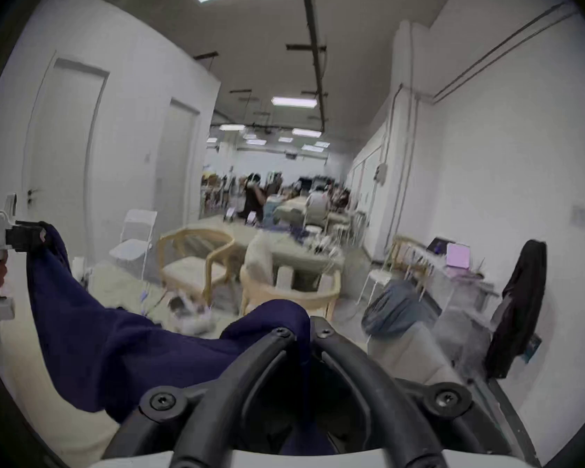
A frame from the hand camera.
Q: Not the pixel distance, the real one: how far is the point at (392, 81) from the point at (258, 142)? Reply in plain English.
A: Straight-line distance, the point at (392, 81) to the point at (258, 142): 4.32 metres.
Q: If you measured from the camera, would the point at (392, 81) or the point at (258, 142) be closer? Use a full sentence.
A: Of the point at (392, 81) and the point at (258, 142), the one in front from the camera's view is the point at (392, 81).
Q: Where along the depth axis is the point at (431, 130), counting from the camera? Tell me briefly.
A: The point at (431, 130) is at a depth of 2.15 metres.
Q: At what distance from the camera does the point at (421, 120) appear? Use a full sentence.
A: The point at (421, 120) has a depth from the camera of 2.42 metres.
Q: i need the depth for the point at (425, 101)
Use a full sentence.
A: Relative to the camera, the point at (425, 101) sits at a depth of 2.24 metres.
